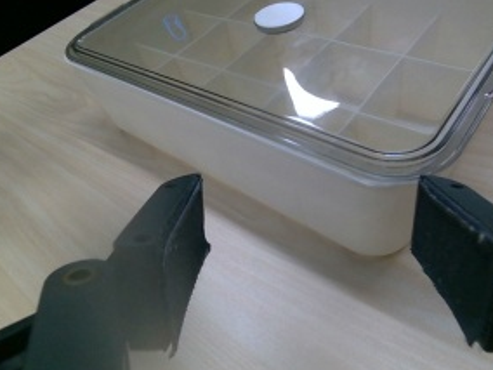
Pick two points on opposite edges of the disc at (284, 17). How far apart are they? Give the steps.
Physical span: about 3.4 cm
Edges: (254, 17), (301, 17)
Span in the image = 301 - 254 = 47 px
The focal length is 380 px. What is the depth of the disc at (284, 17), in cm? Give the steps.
Distance from the camera = focal length * physical span / span in the image = 380 * 3.4 / 47 = 27.5 cm
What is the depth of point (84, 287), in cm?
6.3
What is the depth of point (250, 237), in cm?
24.1
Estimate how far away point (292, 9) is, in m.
0.259
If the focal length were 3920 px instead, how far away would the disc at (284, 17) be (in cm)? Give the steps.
Distance from the camera = focal length * physical span / span in the image = 3920 * 3.4 / 47 = 283.6 cm
